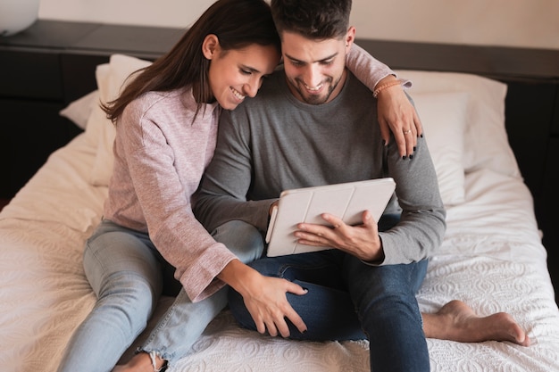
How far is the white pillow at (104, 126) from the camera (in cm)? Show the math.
Endpoints: (131, 56), (89, 182)
Physical size: about 39.5 cm
Size in pixels = sqrt((131 - 89)^2 + (182 - 56)^2) = 133 px
Focal length: about 780 px
Distance from the camera = focal length * physical size / size in pixels = 780 * 39.5 / 133 = 231.7 cm
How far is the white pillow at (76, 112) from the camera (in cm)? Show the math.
Endpoints: (97, 89), (75, 124)
Physical size: about 13.1 cm
Size in pixels = sqrt((97 - 75)^2 + (124 - 89)^2) = 41 px
Distance from the camera = focal length * physical size / size in pixels = 780 * 13.1 / 41 = 249.2 cm
